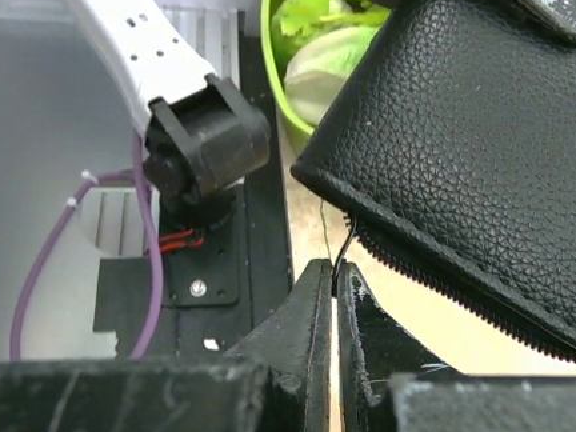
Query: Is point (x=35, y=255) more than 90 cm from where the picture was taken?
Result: No.
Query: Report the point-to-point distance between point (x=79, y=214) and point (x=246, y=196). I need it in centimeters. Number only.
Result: 15.2
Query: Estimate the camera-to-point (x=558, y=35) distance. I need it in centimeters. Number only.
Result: 12.4
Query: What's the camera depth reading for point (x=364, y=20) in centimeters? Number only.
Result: 49.9
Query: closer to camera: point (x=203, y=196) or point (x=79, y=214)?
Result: point (x=203, y=196)
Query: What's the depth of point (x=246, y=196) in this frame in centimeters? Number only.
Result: 53.1
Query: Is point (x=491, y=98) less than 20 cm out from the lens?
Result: Yes.
